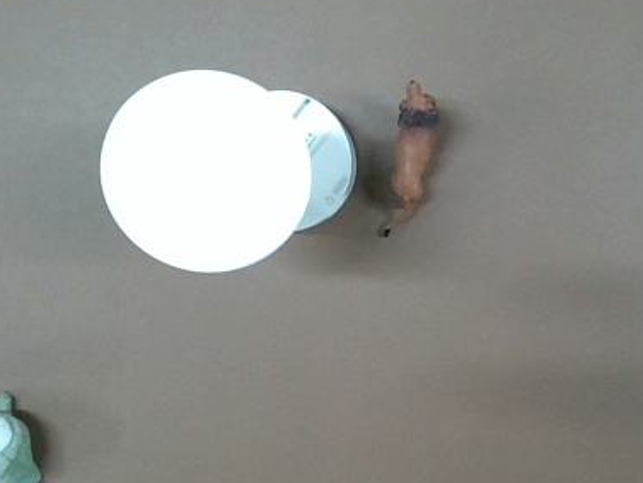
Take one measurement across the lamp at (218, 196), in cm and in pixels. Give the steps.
Real span ≈ 11.1 cm
Endpoints: (198, 269), (251, 80)
Span in the image = √((251 − 198)² + (269 − 80)²) = 196 px
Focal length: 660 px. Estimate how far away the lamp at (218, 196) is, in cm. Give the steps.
Depth = focal length × real span ÷ span in the image = 660 × 11.1 ÷ 196 = 37.4 cm
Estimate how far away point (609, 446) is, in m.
0.637
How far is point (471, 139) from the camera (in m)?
0.586
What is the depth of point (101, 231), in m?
0.603
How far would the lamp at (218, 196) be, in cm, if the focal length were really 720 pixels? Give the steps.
Depth = focal length × real span ÷ span in the image = 720 × 11.1 ÷ 196 = 40.8 cm
